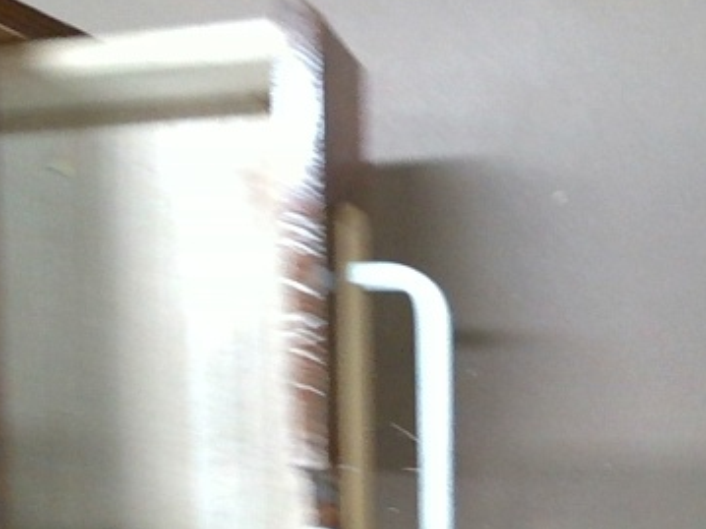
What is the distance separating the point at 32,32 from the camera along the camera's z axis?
0.262 m

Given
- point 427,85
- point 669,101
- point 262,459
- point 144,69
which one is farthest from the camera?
point 427,85

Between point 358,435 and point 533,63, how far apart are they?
0.236 metres

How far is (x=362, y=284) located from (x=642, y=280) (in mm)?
194

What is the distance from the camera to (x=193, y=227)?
0.296 m

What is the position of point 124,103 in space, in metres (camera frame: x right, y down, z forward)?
(-0.083, -0.059, 0.284)

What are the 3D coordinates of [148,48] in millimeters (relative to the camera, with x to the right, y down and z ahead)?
(-67, -71, 256)

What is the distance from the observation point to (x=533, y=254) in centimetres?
39.9

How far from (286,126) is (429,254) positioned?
0.197 meters

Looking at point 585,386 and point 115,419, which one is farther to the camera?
point 585,386

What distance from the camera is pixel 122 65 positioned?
259 millimetres

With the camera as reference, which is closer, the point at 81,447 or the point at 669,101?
the point at 81,447

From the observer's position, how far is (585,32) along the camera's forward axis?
0.389 meters

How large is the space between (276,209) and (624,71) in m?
0.204

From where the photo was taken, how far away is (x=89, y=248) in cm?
29.6

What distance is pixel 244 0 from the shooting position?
0.440m

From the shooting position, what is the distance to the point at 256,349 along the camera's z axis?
294mm

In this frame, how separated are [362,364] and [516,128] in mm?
195

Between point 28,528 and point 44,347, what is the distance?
2.69 inches

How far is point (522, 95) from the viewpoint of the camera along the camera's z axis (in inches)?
15.70

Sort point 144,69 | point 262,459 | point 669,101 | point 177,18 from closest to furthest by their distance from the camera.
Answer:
point 144,69, point 262,459, point 669,101, point 177,18

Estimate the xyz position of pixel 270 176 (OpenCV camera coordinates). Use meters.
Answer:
(-0.031, -0.034, 0.295)
